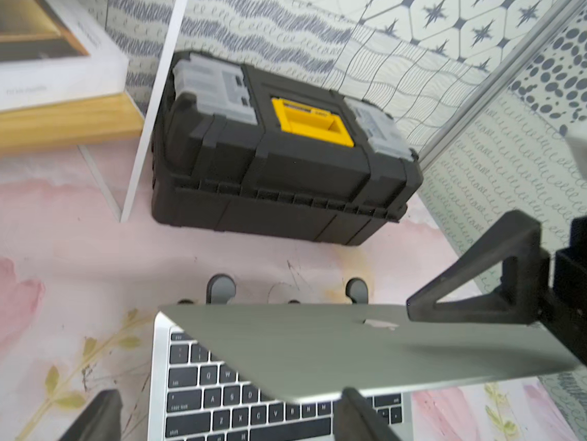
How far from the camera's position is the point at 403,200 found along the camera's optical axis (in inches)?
23.22

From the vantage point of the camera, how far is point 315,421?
1.206 feet

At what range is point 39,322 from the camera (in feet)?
1.103

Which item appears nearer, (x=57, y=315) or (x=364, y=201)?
(x=57, y=315)

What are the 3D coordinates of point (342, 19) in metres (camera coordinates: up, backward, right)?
(0.328, -0.625, 0.079)

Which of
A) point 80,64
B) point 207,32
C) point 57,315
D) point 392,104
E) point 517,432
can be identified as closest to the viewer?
point 80,64

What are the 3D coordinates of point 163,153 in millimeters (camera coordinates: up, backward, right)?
(79, -414, -165)

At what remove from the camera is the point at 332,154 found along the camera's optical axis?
49.2cm

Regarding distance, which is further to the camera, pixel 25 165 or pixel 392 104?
pixel 392 104

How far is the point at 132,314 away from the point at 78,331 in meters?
0.062

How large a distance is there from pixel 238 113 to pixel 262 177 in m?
0.085

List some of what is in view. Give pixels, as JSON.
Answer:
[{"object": "laptop lid", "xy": [356, 350]}]

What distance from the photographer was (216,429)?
0.308 meters

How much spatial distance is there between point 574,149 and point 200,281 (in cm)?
40.7

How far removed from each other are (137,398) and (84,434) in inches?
13.04

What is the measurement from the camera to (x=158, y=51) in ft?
1.799

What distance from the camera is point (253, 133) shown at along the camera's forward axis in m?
0.428

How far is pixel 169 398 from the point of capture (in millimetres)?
287
